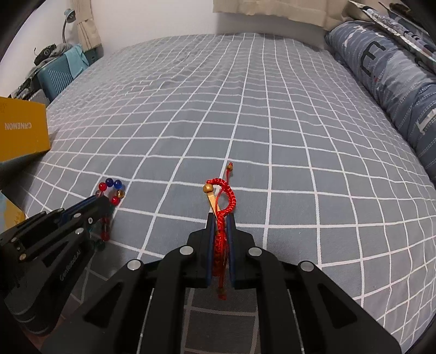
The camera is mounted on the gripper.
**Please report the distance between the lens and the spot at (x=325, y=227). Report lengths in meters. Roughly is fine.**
Approximately 0.13 meters

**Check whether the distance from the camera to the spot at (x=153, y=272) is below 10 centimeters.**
Yes

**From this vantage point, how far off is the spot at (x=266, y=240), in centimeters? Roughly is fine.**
Approximately 13 centimeters

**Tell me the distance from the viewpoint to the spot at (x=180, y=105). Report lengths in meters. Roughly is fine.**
Approximately 0.28 meters

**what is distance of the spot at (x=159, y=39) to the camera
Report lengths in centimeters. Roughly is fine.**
Approximately 66 centimeters

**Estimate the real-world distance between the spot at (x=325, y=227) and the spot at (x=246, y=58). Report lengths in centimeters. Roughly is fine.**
Approximately 57 centimeters

